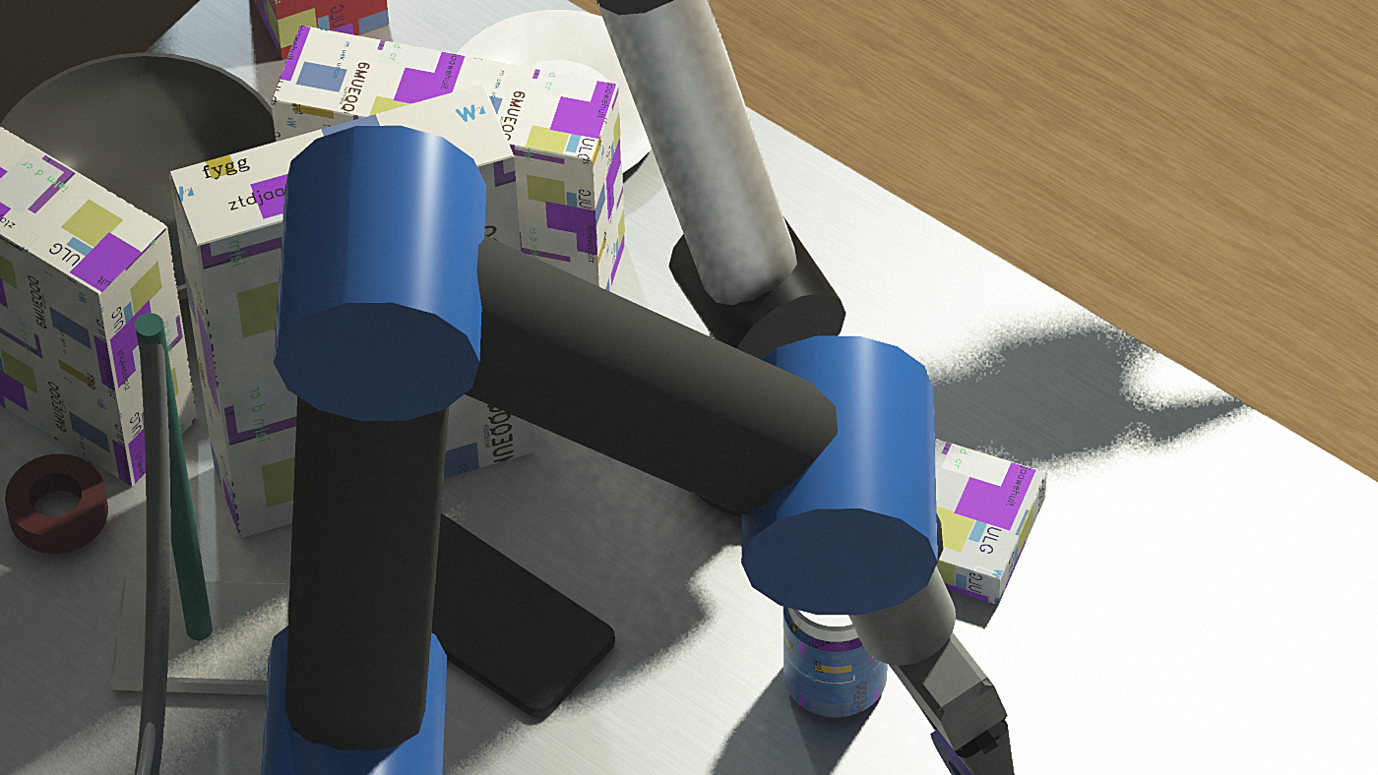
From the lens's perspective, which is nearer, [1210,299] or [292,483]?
[292,483]

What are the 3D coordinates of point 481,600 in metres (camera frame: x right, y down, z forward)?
(-0.123, 0.126, 3.304)

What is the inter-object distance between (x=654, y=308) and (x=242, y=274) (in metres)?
0.376

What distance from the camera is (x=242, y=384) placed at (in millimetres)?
3221

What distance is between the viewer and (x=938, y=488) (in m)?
3.321

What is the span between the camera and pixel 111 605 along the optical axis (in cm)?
331.7

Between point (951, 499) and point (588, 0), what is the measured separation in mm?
1149

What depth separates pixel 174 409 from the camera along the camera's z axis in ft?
10.170

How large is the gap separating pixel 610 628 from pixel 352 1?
491 millimetres

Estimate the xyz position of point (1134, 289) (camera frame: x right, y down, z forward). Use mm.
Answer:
(336, -74, 4204)

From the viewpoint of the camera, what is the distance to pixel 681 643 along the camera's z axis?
10.805ft

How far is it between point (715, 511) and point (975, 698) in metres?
0.428

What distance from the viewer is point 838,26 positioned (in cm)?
435.9

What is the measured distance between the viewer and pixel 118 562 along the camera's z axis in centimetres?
333.5

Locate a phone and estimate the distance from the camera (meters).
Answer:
(511, 625), 3.293 meters

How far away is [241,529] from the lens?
3336 mm

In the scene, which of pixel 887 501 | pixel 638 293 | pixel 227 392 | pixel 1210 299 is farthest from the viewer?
pixel 1210 299

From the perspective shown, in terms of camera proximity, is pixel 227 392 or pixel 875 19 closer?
pixel 227 392
